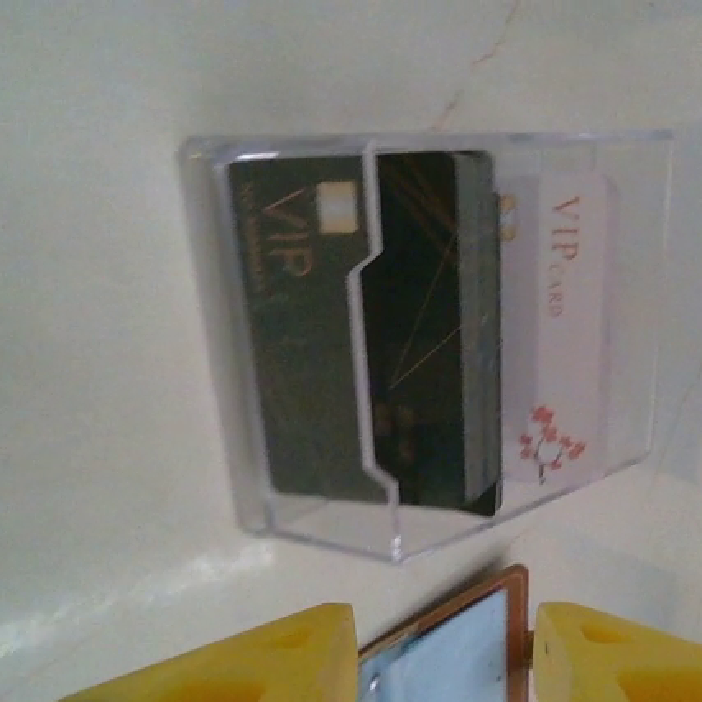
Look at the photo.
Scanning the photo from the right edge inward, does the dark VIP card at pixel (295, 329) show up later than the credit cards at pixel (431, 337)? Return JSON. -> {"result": "yes"}
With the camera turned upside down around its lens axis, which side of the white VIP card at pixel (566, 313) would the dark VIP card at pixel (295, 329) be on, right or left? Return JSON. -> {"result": "right"}
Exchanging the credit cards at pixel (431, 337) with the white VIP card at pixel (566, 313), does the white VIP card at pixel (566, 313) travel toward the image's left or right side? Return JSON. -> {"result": "left"}
